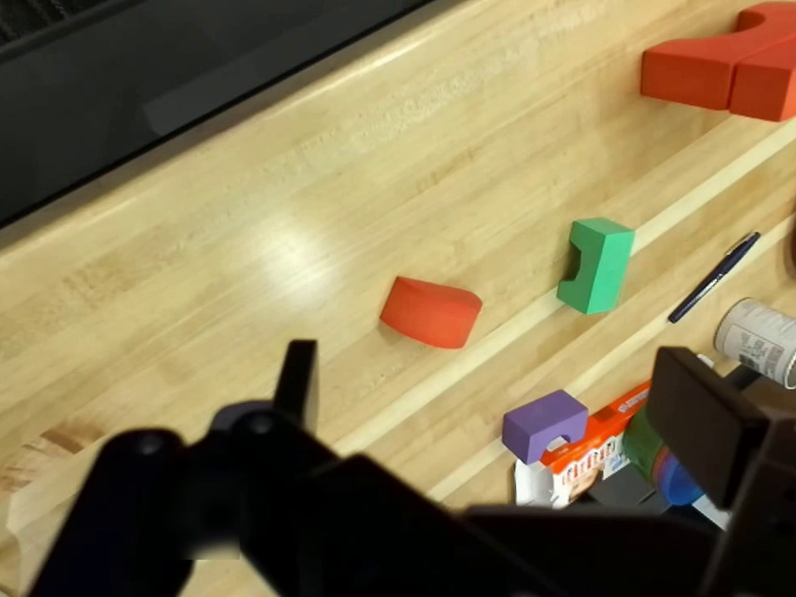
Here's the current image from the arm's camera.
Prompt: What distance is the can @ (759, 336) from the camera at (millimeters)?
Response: Looks like 707 mm.

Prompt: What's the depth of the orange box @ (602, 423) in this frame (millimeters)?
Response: I'd say 666 mm.

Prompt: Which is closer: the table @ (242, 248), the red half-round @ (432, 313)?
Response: The table sits closer.

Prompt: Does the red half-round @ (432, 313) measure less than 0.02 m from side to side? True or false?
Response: false

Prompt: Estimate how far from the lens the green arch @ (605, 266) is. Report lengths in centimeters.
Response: Roughly 51.1 cm.

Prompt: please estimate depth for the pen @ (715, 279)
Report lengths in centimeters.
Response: That's 67.7 cm.

